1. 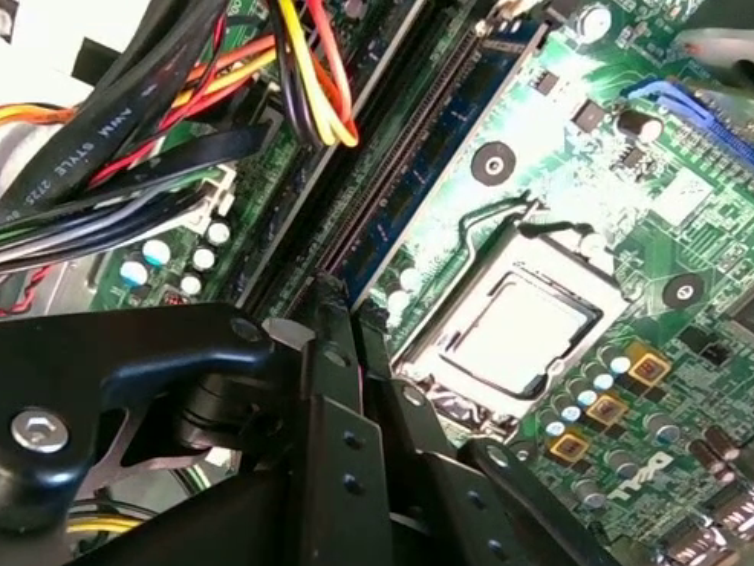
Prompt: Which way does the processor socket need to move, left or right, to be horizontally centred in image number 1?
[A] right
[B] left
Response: [B] left

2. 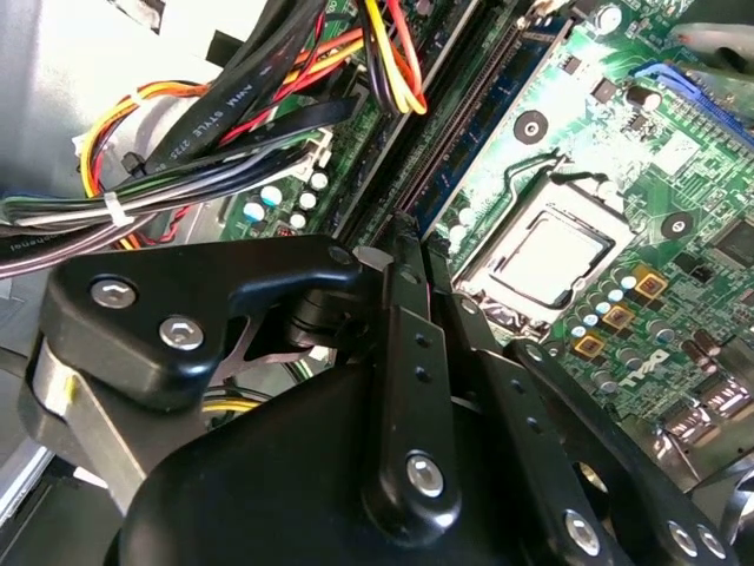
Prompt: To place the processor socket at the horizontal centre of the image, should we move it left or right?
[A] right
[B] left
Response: [B] left

